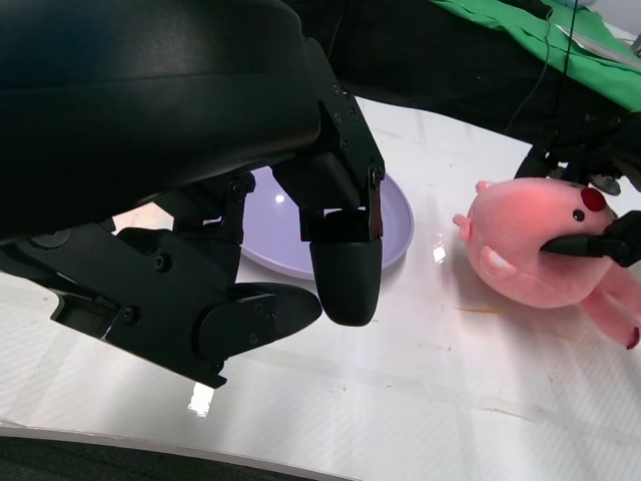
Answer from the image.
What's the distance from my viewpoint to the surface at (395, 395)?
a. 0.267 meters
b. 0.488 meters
a
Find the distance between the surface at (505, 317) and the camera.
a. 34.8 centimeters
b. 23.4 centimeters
a
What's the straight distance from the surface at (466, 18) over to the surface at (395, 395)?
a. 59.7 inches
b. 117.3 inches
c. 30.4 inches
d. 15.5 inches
c
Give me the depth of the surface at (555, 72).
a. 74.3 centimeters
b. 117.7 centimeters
a
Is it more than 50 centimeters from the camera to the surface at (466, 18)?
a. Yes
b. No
a
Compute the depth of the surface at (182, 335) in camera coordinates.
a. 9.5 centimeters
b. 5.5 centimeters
a
